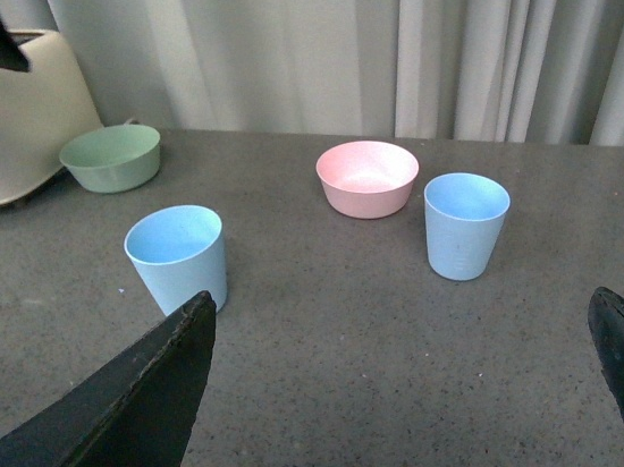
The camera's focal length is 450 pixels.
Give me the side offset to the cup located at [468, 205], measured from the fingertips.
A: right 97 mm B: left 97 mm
A
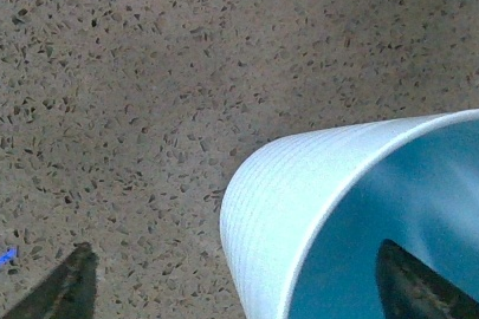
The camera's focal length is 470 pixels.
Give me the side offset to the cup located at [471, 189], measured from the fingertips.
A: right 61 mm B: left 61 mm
A
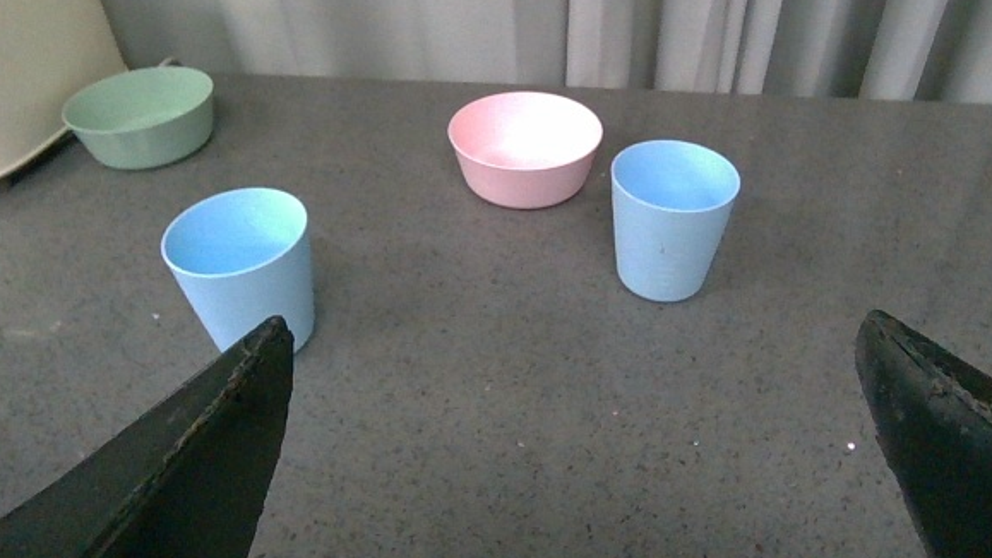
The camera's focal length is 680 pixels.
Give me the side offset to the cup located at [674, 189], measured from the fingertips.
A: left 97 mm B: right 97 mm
B
